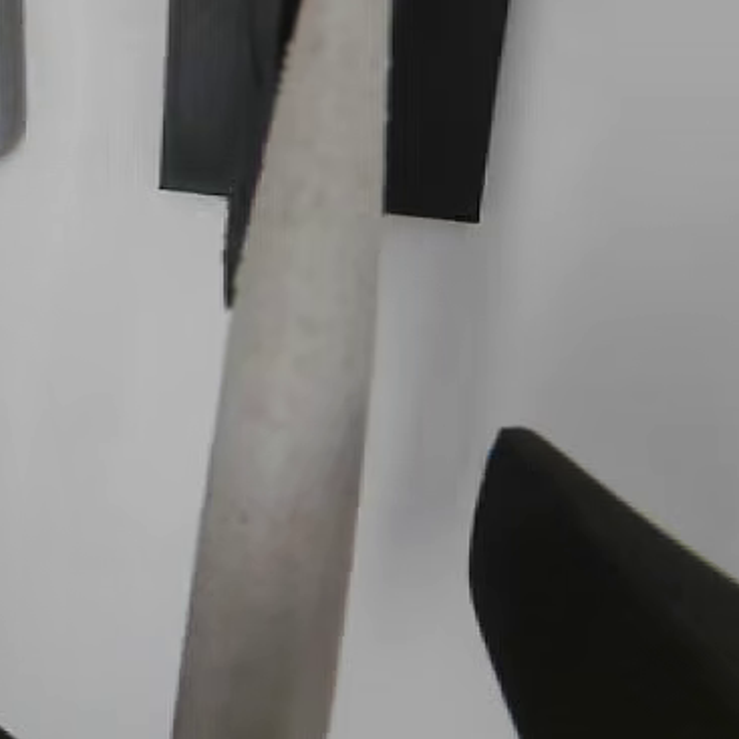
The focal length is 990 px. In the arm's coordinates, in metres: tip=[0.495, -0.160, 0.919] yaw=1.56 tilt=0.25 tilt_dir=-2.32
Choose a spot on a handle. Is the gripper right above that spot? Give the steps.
Handle: at (288, 365)
Where the gripper would land: (224, 516)
Gap right in the picture ≈ 0.009 m
Gap up in the picture ≈ 0.023 m
Picture right, in the arm's axes = (cos(yaw), sin(yaw)) = (cos(1.56), sin(1.56)) = (0.011, 1.000)
Picture up, in the arm's axes = (-sin(yaw), cos(yaw)) = (-1.000, 0.011)
Move = gap right * picture right + gap up * picture up = 0.009 * (0.011, 1.000) + 0.023 * (-1.000, 0.011) = (-0.023, 0.009) m
Target = tip + move = (0.495, -0.160) + (-0.023, 0.009) = (0.472, -0.151) m
Length of the move = sqrt((-0.023)^2 + 0.009^2) = 0.025 m
Lined up (within 0.02 m)? 0.025 >= 0.02, so no
